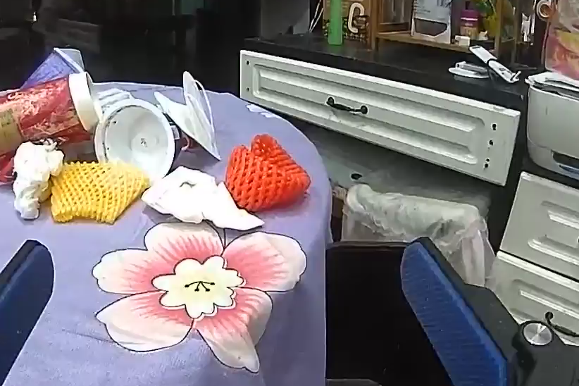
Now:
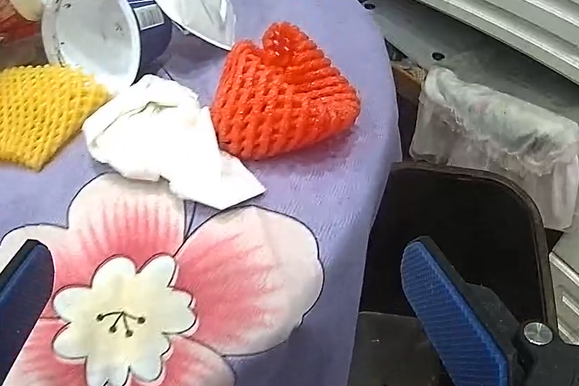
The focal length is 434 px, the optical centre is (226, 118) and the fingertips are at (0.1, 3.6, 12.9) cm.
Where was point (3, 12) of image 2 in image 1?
[70, 121]
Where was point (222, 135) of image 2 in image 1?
[235, 196]
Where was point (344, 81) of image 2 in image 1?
[300, 167]
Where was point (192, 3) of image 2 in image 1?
[198, 125]
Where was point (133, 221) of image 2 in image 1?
[189, 243]
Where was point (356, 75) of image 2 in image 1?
[305, 166]
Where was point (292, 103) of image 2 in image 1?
[276, 174]
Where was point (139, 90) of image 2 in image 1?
[176, 175]
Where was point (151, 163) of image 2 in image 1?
[197, 211]
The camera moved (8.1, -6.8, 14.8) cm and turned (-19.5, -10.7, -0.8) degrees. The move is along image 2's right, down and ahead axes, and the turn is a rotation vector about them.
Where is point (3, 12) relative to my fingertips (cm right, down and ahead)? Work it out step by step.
Same point in image 1: (70, 121)
Lens distortion: too large to triangulate
Depth by eye ≈ 27.2 cm
Right of the camera ≈ -15.8 cm
Down from the camera ≈ -7.5 cm
Offset = (right, down, depth) − fingertips = (-15.8, -7.5, 27.2) − (0.1, 3.6, 12.9) = (-15.9, -11.1, 14.3) cm
Is that point where the fingertips would close? no
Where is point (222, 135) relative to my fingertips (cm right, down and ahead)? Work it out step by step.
Same point in image 1: (235, 196)
Lens distortion: small
Corrected for the turn = (235, 196) rotated by (19.5, 10.7, 0.8) degrees = (318, 47)
Disparity in x = 318 − 222 = 96 px
Pixels from centre = 318 − 226 = 92 px
Depth = (focal length × move right − pixels from centre × move ahead) ÷ disparity = (434 × 8.1 − 92 × 14.8) ÷ 96 = (3515.4 − 1361.6) ÷ 96 = 2153.8 ÷ 96 = 22.4 cm
Right of the camera = (x − centre x) × depth ÷ focal length = (222 − 226) × 22.4 ÷ 434 = -0.2 cm
Down from the camera = (y − centre y) × depth ÷ focal length = (135 − 118) × 22.4 ÷ 434 = 0.9 cm
Offset = (right, down, depth) − fingertips = (-0.2, 0.9, 22.4) − (0.1, 3.6, 12.9) = (-0.3, -2.7, 9.5) cm
Is that point where the fingertips would close? no
